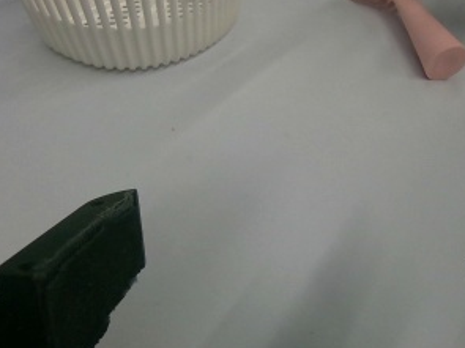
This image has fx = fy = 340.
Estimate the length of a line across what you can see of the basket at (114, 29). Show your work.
Actual span ≈ 12.2 cm
Opposite edges: (38, 29), (229, 29)
Span in pixels = 229 − 38 = 191 px
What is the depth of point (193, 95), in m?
0.22
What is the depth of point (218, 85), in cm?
22.8
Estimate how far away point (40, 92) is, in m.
0.20
